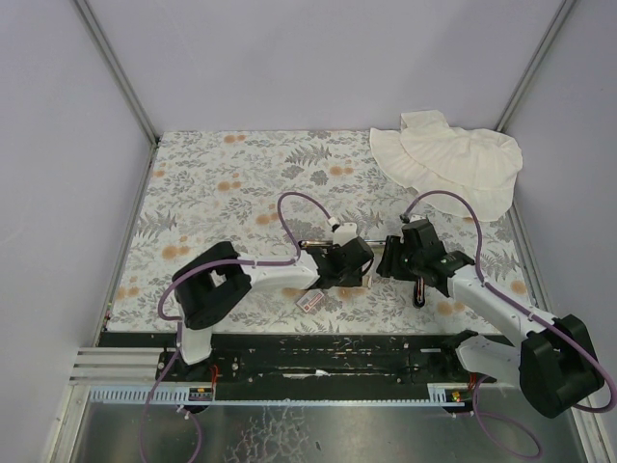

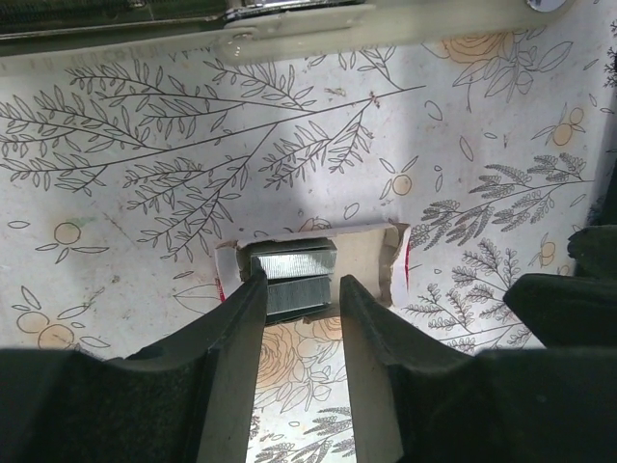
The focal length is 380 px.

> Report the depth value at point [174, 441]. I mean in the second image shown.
2 inches
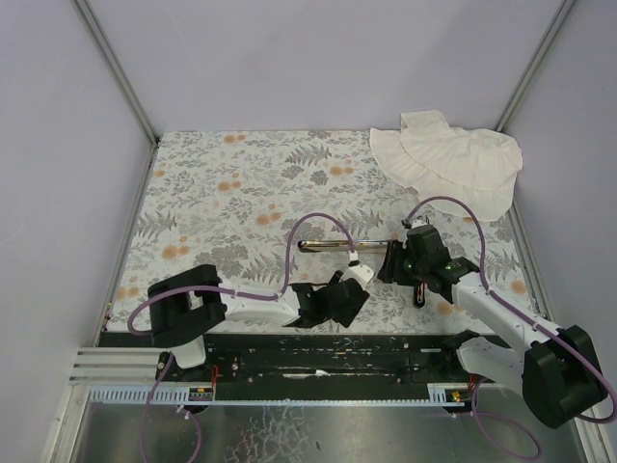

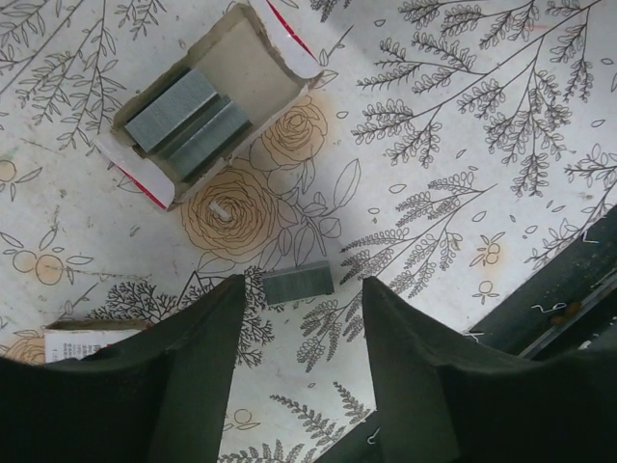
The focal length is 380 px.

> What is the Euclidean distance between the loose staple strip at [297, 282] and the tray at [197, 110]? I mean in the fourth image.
3 inches
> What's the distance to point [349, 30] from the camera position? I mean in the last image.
6 inches
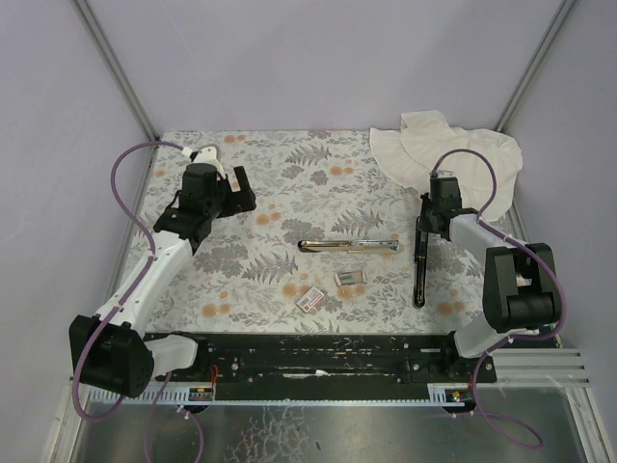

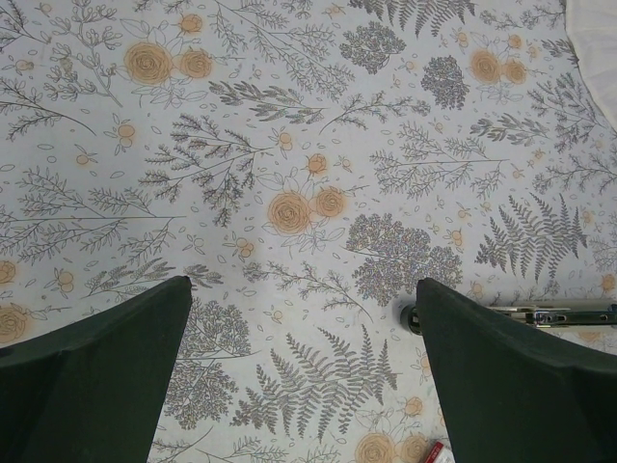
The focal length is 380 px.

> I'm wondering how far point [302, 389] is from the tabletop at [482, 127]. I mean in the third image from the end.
5 inches
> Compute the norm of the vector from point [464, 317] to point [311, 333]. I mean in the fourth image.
3 inches
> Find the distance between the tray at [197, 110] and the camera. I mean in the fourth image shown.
5 inches
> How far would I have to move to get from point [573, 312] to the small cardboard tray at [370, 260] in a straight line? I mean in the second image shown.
3 inches
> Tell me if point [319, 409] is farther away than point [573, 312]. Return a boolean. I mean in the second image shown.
true
